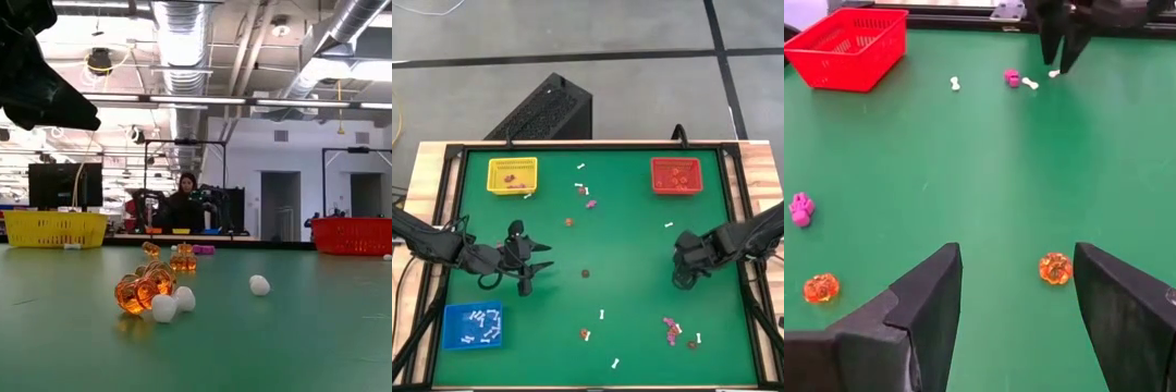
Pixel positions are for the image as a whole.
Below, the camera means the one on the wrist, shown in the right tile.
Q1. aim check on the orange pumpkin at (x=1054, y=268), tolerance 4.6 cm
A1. No

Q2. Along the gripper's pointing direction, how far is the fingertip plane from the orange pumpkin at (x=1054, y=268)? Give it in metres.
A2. Approx. 0.124 m.

